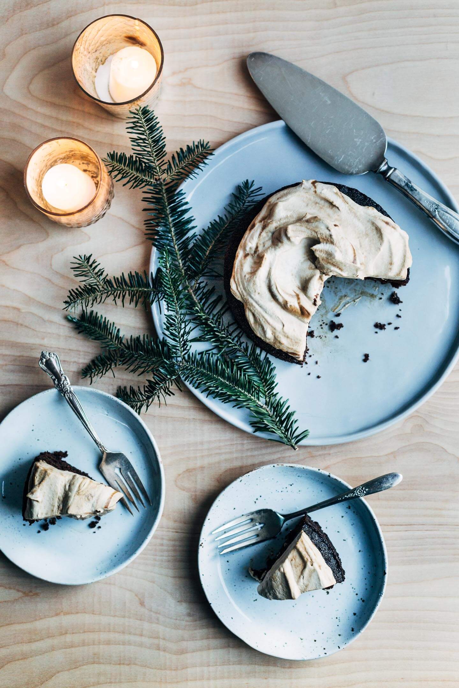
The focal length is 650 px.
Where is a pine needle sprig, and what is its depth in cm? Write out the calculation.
Pixel: (178, 294)
Edge pixels: (131, 113), (255, 429)
Size in pixels = √((255 − 131)² + (429 − 113)²) = 339 px
Real size ≈ 28.3 cm
Depth = focal length × real size ÷ size in pixels = 650 × 28.3 ÷ 339 = 54.3 cm
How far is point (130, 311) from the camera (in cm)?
56.3
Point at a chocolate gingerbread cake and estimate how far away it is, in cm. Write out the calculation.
Pixel: (306, 259)
Edge pixels: (232, 311), (380, 206)
Size in pixels = √((380 − 232)² + (311 − 206)²) = 181 px
Real size ≈ 14.5 cm
Depth = focal length × real size ÷ size in pixels = 650 × 14.5 ÷ 181 = 52.1 cm
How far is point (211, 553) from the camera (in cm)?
54.6
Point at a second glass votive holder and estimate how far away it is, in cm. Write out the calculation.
Pixel: (106, 47)
Edge pixels: (109, 14), (124, 118)
Size in pixels = √((124 − 109)² + (118 − 14)²) = 105 px
Real size ≈ 8.7 cm
Depth = focal length × real size ÷ size in pixels = 650 × 8.7 ÷ 105 = 53.9 cm
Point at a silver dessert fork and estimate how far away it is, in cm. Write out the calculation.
Pixel: (275, 520)
Edge pixels: (217, 541), (402, 476)
Size in pixels = √((402 − 217)² + (541 − 476)²) = 196 px
Real size ≈ 16.4 cm
Depth = focal length × real size ÷ size in pixels = 650 × 16.4 ÷ 196 = 54.4 cm
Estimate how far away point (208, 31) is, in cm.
56.9
